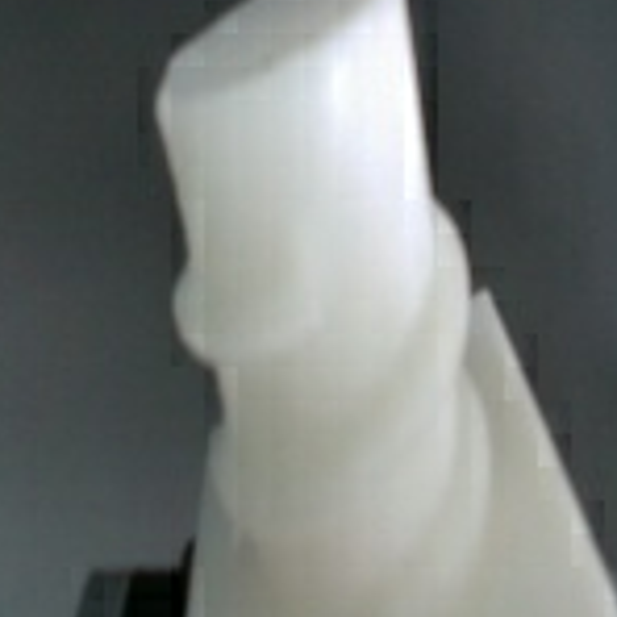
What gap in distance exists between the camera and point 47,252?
112mm

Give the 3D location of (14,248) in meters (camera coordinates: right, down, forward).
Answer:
(-0.049, -0.006, 0.111)

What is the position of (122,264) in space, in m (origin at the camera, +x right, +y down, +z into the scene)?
(-0.032, -0.004, 0.113)

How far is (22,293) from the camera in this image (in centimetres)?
11.4

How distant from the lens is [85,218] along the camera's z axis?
0.11m

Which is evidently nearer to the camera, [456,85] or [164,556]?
[456,85]

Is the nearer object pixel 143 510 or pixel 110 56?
pixel 110 56

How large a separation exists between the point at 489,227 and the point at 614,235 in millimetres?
22

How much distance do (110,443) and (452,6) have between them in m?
0.07

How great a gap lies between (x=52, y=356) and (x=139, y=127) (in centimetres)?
3.0

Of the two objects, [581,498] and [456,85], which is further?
[581,498]

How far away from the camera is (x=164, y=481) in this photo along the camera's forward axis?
12.5cm

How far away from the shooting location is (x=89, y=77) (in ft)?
0.34

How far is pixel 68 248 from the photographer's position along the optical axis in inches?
4.40

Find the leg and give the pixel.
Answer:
[339,302]

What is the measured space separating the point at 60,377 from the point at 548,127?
0.09 meters

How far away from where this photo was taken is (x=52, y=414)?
120 mm

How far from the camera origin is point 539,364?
12.2cm
